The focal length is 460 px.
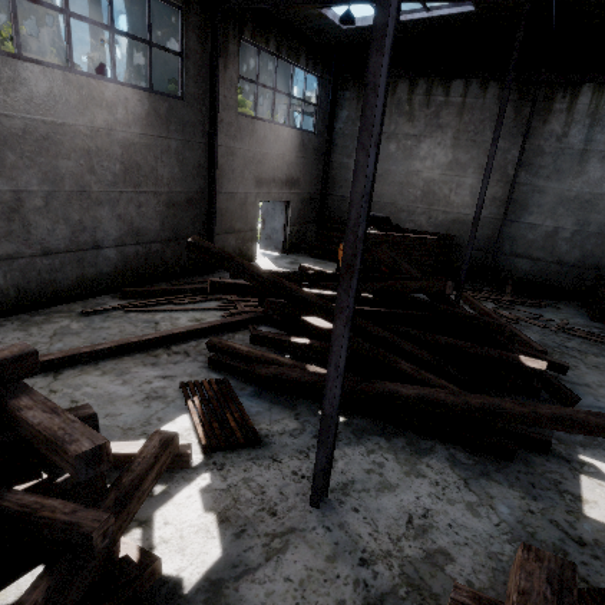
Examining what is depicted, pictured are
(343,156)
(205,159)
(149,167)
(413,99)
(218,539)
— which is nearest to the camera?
(218,539)

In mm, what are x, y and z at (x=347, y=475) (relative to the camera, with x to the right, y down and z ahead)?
(584, 2246, 5684)

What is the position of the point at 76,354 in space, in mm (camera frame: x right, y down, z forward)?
(-3865, 934, 7935)

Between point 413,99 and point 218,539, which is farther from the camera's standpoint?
point 413,99

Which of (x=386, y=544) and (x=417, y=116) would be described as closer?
(x=386, y=544)

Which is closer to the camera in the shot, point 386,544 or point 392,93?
point 386,544

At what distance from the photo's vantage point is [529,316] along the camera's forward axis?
47.3ft

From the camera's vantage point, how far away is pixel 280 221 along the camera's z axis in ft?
65.0

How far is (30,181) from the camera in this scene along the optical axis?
388 inches

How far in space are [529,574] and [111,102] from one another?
12148mm

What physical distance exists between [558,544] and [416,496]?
163 centimetres

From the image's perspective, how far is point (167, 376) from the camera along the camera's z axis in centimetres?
791

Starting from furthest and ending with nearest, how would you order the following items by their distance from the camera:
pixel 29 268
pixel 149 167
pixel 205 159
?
pixel 205 159 > pixel 149 167 > pixel 29 268

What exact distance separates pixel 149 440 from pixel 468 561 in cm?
352

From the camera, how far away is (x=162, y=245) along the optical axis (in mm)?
13455

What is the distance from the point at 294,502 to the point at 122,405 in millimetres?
3242

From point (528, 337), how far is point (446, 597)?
8.82 meters

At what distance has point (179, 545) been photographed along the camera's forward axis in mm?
4346

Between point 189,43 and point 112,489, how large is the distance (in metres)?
12.5

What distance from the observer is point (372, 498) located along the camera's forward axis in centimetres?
529

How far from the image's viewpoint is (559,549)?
15.5 ft

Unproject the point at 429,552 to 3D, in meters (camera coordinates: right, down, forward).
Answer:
(1.34, 2.65, 4.52)

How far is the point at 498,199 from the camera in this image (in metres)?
18.4
